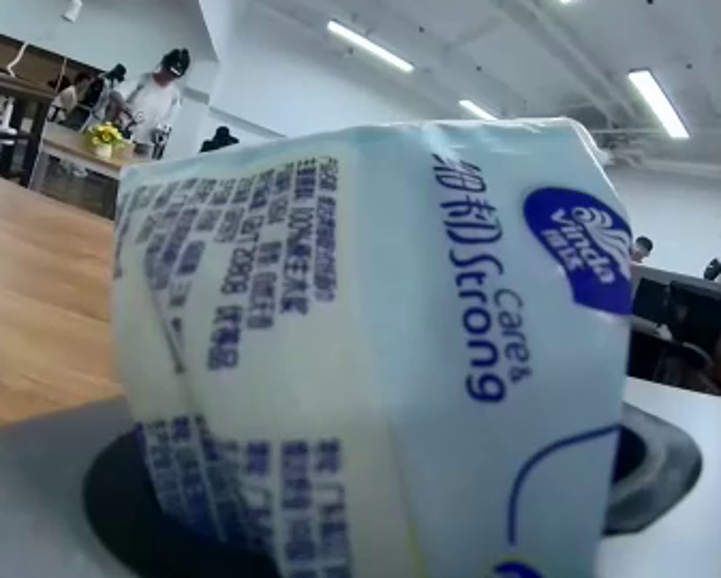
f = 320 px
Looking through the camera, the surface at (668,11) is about 5 ft away.
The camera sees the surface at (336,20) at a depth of 10 ft.
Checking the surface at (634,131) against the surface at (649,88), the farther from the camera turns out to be the surface at (634,131).
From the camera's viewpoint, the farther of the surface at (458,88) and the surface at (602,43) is the surface at (458,88).
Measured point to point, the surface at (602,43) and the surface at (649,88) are 4 ft apart.
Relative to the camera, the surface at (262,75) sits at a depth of 14 ft.
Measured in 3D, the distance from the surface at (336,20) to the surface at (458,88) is 7 ft.
